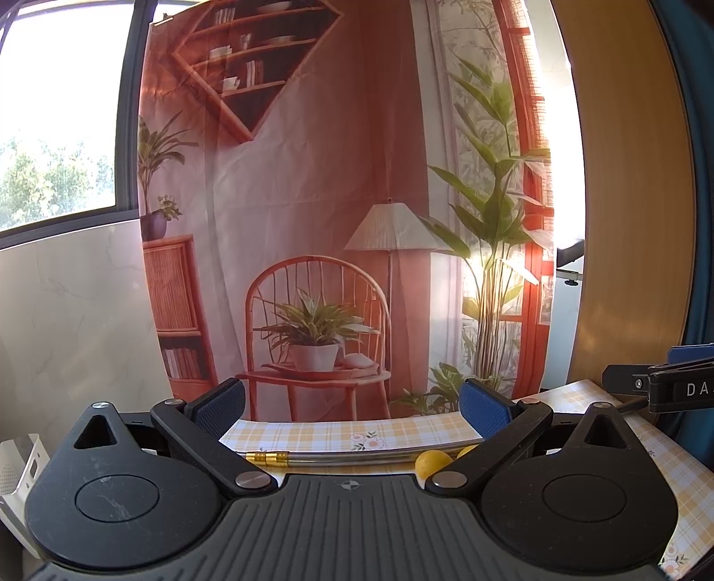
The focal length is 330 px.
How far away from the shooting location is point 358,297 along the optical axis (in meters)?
0.892

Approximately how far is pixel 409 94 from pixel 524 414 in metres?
0.877

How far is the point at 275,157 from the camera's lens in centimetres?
80.6

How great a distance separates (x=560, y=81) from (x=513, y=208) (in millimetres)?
490

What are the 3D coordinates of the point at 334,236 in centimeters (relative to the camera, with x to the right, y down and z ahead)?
(-4.3, -16.6, 85.1)

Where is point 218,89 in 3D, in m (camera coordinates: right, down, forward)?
(-0.377, -0.606, 0.762)

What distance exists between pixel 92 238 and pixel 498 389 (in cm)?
147.8

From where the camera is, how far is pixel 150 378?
45.21 inches

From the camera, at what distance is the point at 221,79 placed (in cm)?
75.4

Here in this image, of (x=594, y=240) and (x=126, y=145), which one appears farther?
(x=126, y=145)

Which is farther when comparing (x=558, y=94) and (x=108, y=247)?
(x=108, y=247)

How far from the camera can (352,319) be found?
2.985ft

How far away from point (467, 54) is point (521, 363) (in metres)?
0.914

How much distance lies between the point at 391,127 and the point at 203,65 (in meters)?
0.605

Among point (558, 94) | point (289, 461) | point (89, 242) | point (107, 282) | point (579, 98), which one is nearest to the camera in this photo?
point (289, 461)

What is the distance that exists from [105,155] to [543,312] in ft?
5.790

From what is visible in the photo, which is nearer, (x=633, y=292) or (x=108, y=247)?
(x=633, y=292)

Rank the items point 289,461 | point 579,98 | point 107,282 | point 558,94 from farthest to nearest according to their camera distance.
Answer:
point 107,282, point 558,94, point 579,98, point 289,461

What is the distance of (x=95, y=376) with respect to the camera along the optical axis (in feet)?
3.264

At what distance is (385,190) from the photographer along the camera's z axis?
0.811m

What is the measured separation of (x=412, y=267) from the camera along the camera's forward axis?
33.91 inches

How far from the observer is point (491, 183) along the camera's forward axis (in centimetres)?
79.0

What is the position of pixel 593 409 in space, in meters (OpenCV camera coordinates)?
(0.076, 0.034, 0.080)
